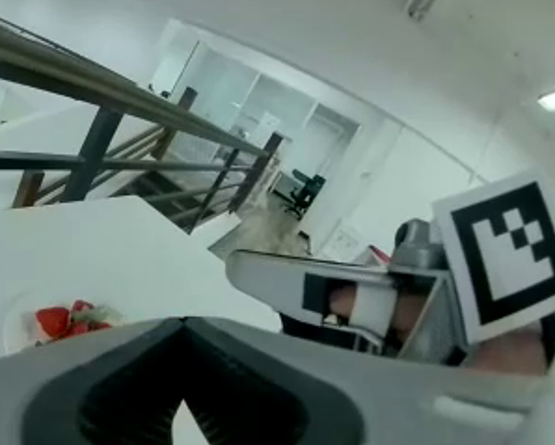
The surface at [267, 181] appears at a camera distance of 523.1 cm.
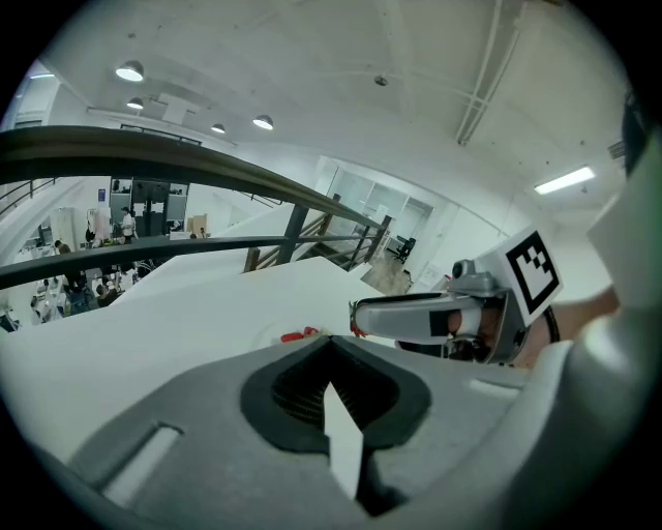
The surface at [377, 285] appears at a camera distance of 280.1 cm.
